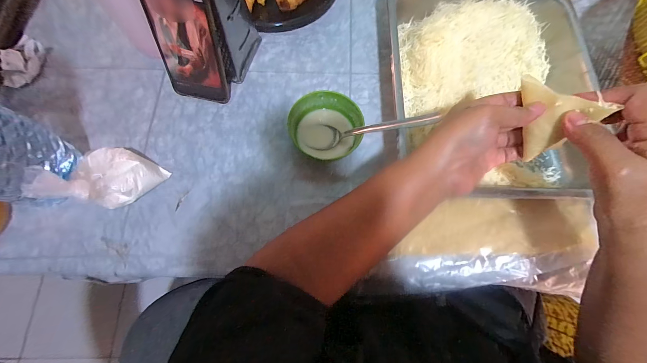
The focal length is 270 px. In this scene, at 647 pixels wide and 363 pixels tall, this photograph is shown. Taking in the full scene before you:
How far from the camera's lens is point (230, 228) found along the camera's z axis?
332 millimetres

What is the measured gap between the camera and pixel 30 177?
0.27 m

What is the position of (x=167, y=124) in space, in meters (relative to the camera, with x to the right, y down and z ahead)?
(-0.214, -0.079, 0.376)

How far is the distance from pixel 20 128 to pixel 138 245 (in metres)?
0.16

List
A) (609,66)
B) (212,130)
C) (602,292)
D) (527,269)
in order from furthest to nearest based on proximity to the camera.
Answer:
(609,66), (212,130), (527,269), (602,292)

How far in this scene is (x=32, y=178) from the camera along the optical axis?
0.27 meters

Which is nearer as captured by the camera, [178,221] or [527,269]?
[527,269]

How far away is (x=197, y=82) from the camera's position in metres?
0.37

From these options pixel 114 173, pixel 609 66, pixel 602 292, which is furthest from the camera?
pixel 609 66

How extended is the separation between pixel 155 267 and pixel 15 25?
0.41 metres

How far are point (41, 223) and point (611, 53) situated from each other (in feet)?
2.71

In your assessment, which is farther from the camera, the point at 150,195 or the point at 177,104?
the point at 177,104

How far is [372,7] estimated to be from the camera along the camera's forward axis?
1.487 ft

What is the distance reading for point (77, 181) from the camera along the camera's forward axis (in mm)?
290

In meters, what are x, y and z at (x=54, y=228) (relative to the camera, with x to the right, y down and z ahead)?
(-0.319, 0.056, 0.326)

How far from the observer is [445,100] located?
364 mm

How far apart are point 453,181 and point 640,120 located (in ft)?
0.42

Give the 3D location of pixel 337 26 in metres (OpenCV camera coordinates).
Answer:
(0.022, -0.247, 0.436)

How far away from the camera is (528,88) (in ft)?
0.83

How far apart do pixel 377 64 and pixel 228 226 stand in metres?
0.32

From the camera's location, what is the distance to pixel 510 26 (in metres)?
0.39

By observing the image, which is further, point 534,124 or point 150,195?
point 150,195

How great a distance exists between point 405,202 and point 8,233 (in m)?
0.46
